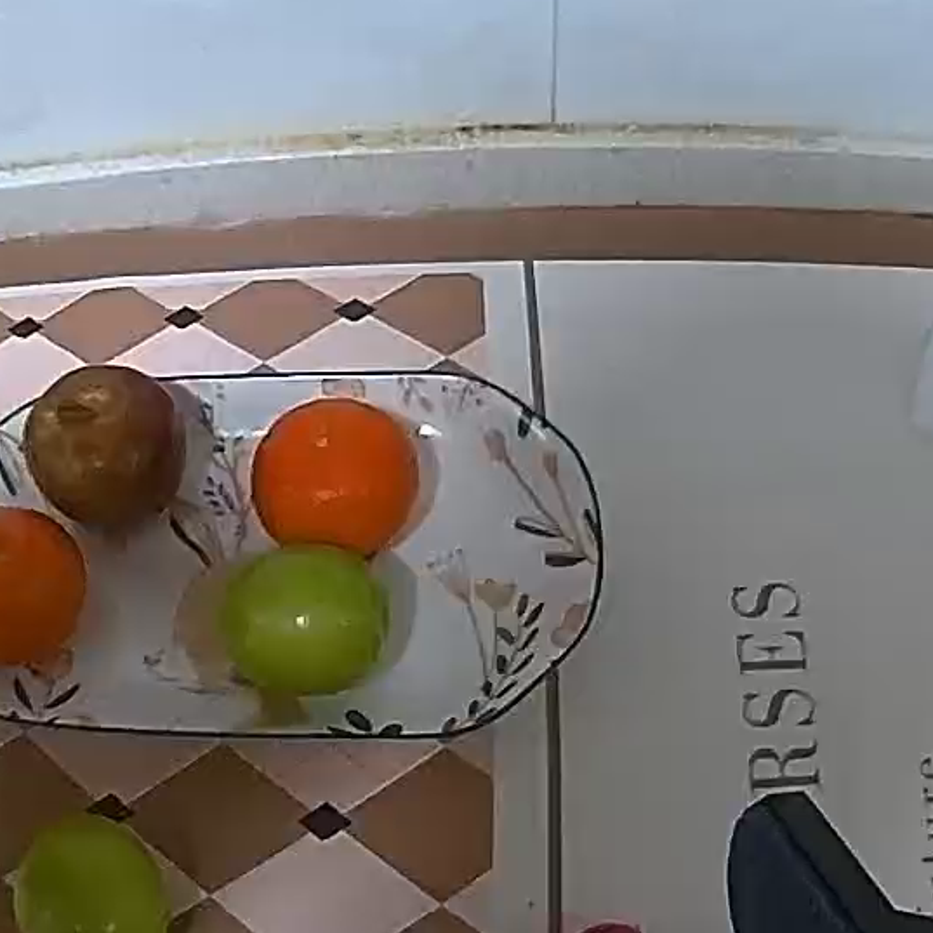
(1) Pulling a string tight with the brown fruit at (x=103, y=445) as the anchor and the green apple as the far end, which way does it stretch in the image, left or right?
[A] right
[B] left
Solution: [A]
(2) Hauling the brown fruit at (x=103, y=445) over to the green apple, which side of the brown fruit at (x=103, y=445) is the leading side, right or left?
[A] right
[B] left
Solution: [A]
